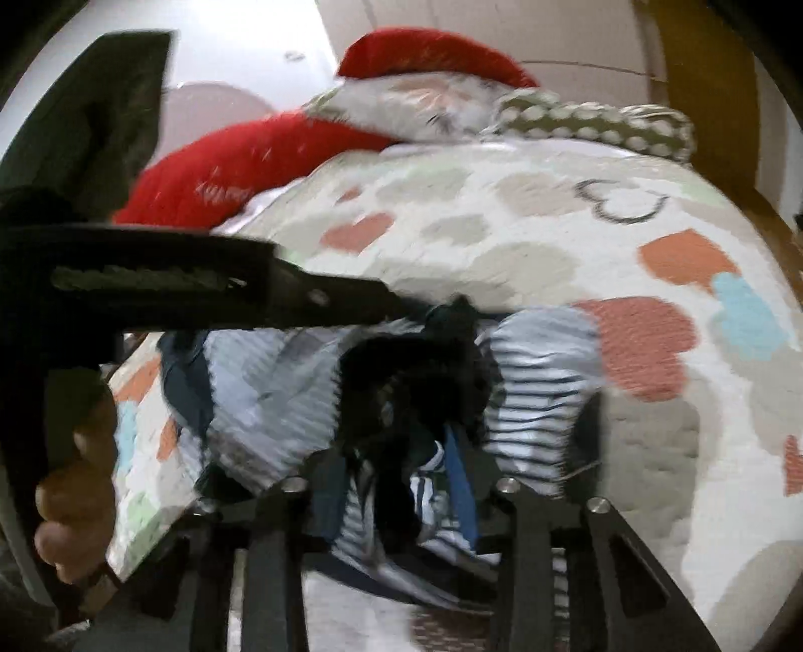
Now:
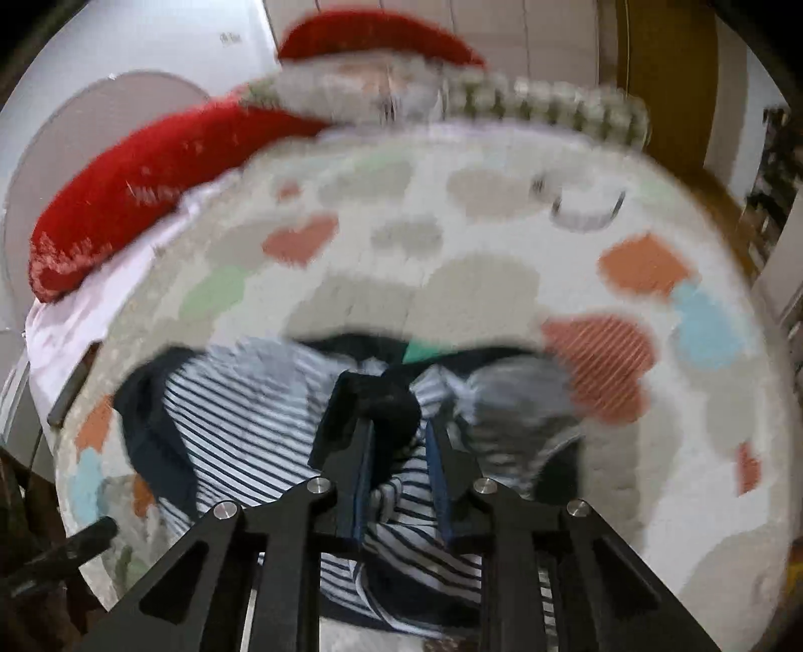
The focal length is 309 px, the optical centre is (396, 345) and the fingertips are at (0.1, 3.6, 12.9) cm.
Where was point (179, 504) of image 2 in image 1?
[199, 445]
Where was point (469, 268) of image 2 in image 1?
[512, 256]
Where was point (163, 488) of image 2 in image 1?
[193, 428]
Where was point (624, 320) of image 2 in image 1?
[662, 304]
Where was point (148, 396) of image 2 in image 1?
[192, 351]
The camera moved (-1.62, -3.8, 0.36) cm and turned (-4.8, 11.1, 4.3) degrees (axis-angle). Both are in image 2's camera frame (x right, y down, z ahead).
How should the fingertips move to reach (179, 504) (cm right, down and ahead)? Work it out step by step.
Same point in image 1: (199, 445)
Lens distortion: too large to triangulate
Depth by eye ≈ 14.0 cm
Right of the camera ≈ -13.7 cm
Down from the camera ≈ 10.0 cm
Offset = (right, down, depth) - fingertips = (-13.7, 10.0, 14.0) - (0.1, 3.6, 12.9) = (-13.8, 6.4, 1.1) cm
Between the fingers? no
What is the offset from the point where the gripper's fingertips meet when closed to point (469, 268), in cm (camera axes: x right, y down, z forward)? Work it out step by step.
Same point in image 1: (512, 256)
Lens distortion: too large to triangulate
Depth by eye ≈ 23.9 cm
Right of the camera ≈ 5.9 cm
Down from the camera ≈ -6.3 cm
Offset = (right, down, depth) - fingertips = (5.9, -6.3, 23.9) - (0.1, 3.6, 12.9) = (5.8, -9.9, 11.0) cm
Between the fingers? no
